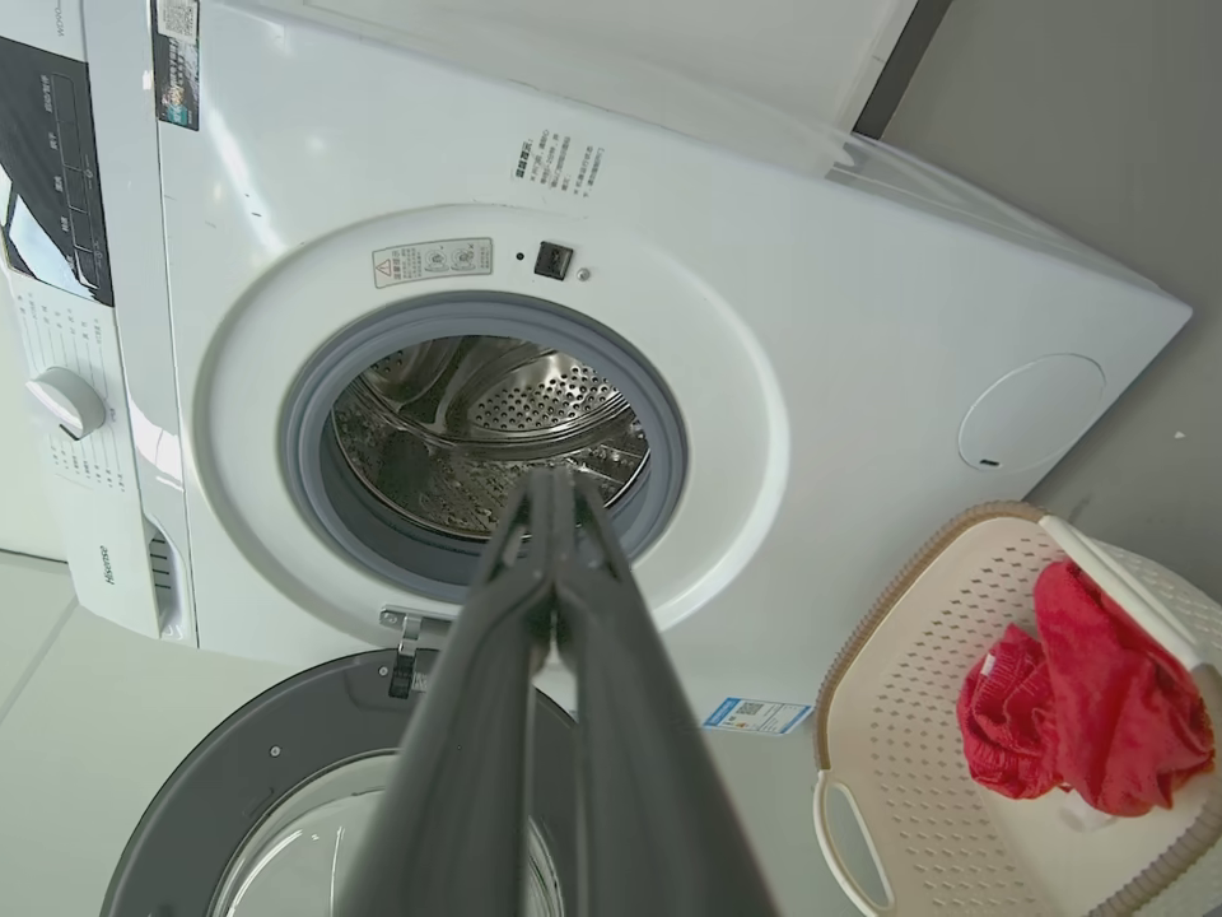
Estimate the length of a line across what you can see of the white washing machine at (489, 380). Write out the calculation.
Physical span ≈ 83.8 cm
Opposite edges: (46, 461), (1119, 266)
Span in the image = sqrt((1119 - 46)^2 + (461 - 266)^2) = 1091 px
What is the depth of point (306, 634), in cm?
65.2
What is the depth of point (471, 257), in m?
0.423
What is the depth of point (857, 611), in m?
0.629
